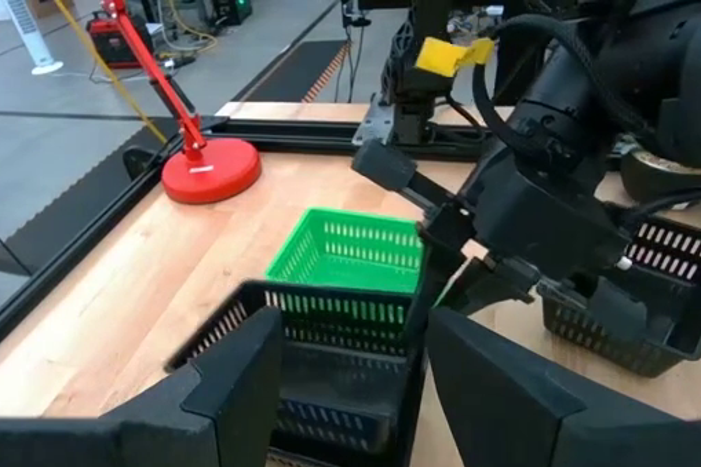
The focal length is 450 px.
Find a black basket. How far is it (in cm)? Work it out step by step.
Pixel: (351, 390)
Opposite edges: (281, 459), (310, 286)
Apparent size = √((310 − 281)² + (459 − 286)²) = 175 px
Real size ≈ 13.1 cm
Depth = focal length × real size / apparent size = 450 × 13.1 / 175 = 33.7 cm
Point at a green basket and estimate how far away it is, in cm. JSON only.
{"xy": [349, 248], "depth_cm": 50.1}
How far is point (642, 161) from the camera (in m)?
0.477
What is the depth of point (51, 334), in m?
0.488
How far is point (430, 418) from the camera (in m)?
0.357
